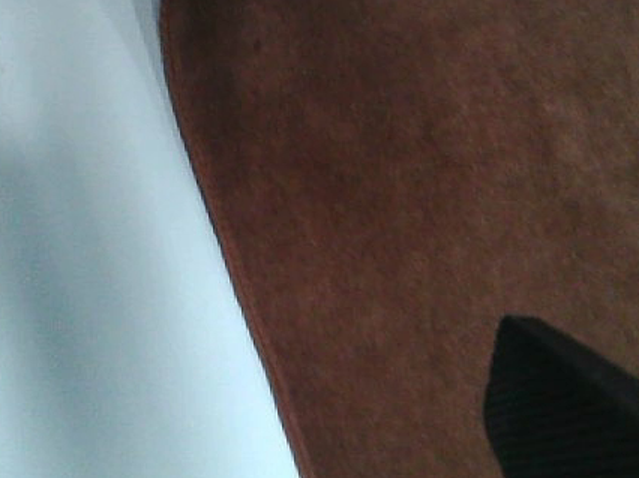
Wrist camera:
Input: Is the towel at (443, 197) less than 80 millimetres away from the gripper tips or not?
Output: no
